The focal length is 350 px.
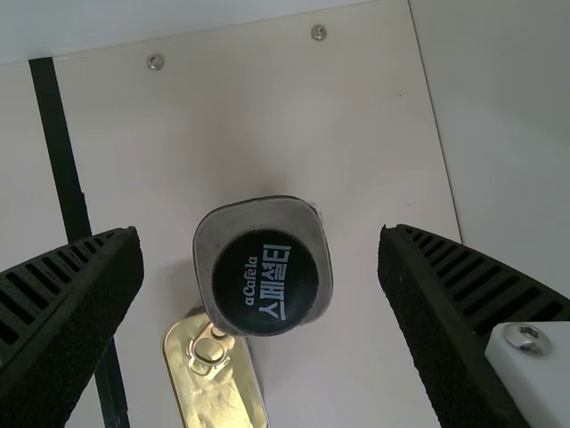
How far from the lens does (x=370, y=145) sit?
29.6 centimetres

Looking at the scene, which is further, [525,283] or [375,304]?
[375,304]

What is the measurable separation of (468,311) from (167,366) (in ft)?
0.709

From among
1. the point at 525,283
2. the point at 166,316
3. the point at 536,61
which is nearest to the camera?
the point at 525,283

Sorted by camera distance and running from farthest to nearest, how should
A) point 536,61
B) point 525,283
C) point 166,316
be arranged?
point 166,316 → point 536,61 → point 525,283

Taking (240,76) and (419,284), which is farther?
(240,76)

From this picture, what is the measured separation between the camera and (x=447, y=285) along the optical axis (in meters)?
0.084

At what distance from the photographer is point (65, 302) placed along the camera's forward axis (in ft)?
0.252

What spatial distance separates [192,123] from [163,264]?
0.383ft

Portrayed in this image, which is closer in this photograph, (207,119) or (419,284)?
(419,284)

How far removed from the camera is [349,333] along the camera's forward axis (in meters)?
0.290

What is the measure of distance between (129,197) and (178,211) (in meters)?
0.041

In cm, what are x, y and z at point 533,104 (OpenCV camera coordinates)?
(14.6, -6.4, 20.4)

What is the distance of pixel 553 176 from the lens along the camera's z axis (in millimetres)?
202

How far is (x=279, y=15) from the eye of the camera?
11.46 inches

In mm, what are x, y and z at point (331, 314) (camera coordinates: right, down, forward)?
(38, 83, 289)

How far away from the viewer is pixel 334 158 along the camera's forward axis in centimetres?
29.3

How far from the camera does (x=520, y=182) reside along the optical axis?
0.226m

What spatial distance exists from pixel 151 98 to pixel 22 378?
0.866 feet

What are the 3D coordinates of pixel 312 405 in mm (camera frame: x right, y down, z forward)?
(22, 157, 285)

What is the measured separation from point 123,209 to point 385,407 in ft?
0.886

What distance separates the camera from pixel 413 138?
0.979ft

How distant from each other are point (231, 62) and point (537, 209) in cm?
24.8
